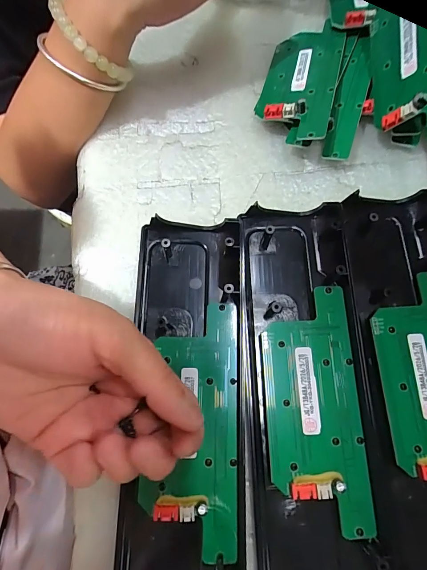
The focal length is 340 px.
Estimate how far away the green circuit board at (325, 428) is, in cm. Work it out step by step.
Edges: (315, 287), (351, 540)
True span ≈ 14.9 cm
Span in the image = √((351 − 315)² + (540 − 287)²) = 256 px
Distance from the camera = focal length × true span / span in the image = 340 × 14.9 / 256 = 19.8 cm
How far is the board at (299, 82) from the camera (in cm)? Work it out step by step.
Edges: (329, 19), (301, 145)
True span ≈ 9.8 cm
Span in the image = √((329 − 301)² + (145 − 19)²) = 129 px
Distance from the camera = focal length × true span / span in the image = 340 × 9.8 / 129 = 25.8 cm
